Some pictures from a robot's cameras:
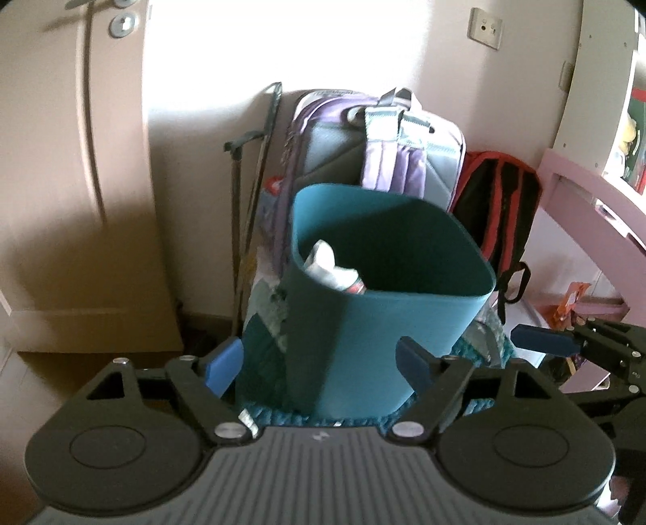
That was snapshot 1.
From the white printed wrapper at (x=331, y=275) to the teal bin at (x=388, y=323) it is 6.9 centimetres.
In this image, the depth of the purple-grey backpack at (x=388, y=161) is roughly 43.5 centimetres.
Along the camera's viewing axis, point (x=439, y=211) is 41.6 centimetres out.
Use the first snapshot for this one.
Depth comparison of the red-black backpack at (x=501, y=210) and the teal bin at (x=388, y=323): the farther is the red-black backpack.
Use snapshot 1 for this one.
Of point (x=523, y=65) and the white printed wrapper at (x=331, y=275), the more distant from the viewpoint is point (x=523, y=65).
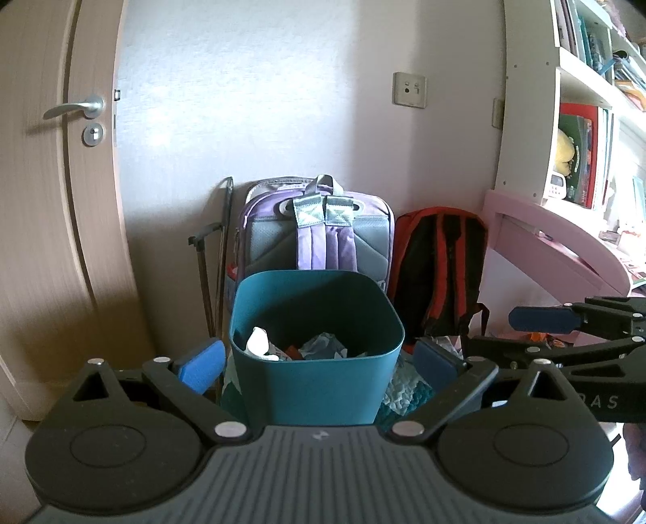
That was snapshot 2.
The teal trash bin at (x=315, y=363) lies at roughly 31.8 centimetres from the camera.
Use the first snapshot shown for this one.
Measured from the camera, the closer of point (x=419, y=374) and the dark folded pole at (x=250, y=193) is point (x=419, y=374).
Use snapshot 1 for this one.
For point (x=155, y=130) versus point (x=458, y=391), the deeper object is point (x=155, y=130).
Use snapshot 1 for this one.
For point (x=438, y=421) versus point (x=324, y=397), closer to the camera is point (x=438, y=421).
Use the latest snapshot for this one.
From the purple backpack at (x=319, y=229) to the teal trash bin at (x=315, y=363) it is 27.6 centimetres.
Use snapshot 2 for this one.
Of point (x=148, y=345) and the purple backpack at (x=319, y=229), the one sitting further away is point (x=148, y=345).
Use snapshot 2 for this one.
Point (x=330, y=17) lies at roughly 52.9 centimetres from the camera.
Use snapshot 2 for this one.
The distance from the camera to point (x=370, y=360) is 33.0 centimetres.
